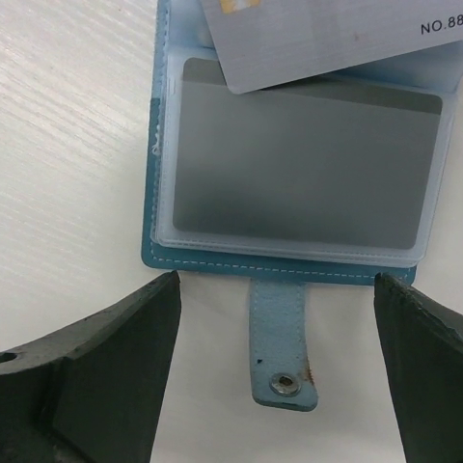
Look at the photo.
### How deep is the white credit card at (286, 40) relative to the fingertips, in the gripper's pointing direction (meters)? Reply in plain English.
In the gripper's forward direction, the gap from the tips to the white credit card at (286, 40) measures 0.039 meters.

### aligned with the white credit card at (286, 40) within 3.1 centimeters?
no

